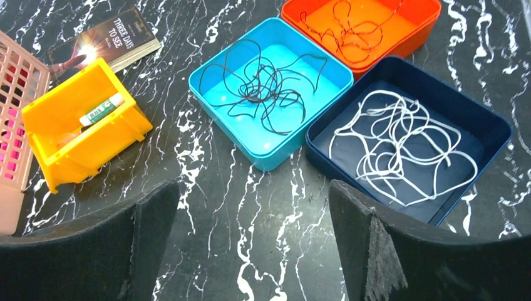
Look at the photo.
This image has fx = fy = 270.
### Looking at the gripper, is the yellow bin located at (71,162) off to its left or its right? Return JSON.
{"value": "left"}

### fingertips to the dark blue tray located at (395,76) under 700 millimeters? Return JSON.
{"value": true}

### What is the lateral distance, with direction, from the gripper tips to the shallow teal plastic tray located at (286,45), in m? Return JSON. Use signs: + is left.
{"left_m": -0.049}

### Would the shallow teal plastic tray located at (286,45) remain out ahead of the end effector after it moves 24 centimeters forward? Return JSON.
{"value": true}

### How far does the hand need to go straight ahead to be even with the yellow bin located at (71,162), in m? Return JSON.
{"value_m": 0.154}

